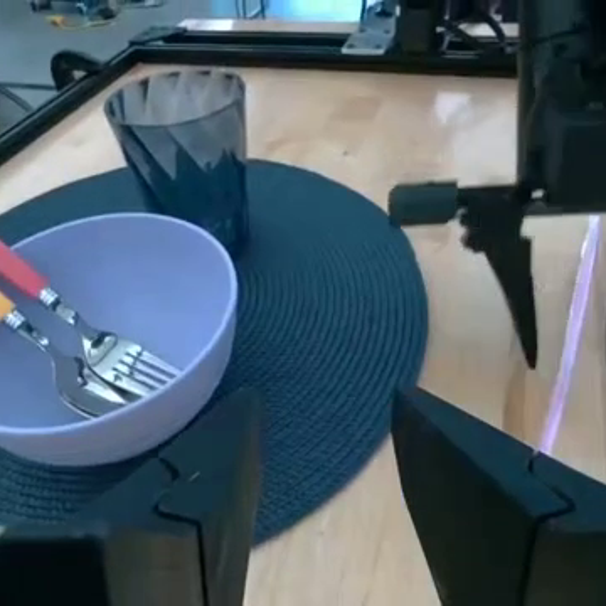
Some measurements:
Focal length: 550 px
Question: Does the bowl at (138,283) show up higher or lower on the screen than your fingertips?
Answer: Higher

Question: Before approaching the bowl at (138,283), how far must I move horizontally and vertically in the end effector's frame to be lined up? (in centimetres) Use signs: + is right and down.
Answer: -8.7, 3.8

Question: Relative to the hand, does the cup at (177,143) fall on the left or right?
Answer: left

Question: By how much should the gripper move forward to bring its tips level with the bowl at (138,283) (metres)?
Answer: 0.203

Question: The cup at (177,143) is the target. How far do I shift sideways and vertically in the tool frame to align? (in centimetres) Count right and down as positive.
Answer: -6.6, -3.7

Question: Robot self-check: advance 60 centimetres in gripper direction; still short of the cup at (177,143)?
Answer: No

